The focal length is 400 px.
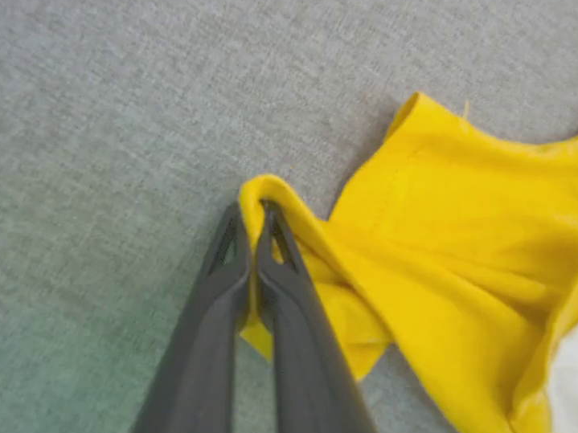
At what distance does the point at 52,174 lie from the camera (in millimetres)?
87

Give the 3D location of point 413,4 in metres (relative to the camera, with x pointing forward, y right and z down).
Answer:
(0.122, 0.039, -0.066)

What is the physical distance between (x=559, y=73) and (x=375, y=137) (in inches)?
3.09

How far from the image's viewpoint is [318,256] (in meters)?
0.109

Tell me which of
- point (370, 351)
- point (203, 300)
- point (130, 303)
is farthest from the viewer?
point (370, 351)

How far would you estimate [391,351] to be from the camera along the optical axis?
0.405 feet

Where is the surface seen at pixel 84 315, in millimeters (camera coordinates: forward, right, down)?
(91, -49, 24)

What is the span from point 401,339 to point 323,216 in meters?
0.040

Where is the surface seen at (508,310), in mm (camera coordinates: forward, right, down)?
(126, 65, 28)

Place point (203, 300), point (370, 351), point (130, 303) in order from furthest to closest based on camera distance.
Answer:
point (370, 351) > point (130, 303) > point (203, 300)

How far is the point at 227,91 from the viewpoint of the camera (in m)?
0.101

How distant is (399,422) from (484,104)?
4.00 inches

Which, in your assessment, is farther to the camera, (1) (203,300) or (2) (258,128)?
(2) (258,128)

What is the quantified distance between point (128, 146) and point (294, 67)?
0.050 m

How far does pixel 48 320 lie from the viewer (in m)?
0.088

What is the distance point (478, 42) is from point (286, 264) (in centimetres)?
10.0

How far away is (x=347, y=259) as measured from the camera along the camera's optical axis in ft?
0.366

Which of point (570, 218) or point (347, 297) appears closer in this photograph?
point (347, 297)

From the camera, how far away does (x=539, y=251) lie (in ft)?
0.438

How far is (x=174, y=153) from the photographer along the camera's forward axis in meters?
0.096

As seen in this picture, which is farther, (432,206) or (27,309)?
(432,206)

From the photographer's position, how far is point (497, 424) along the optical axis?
0.128 metres

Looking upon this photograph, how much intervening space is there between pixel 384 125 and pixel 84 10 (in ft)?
0.286
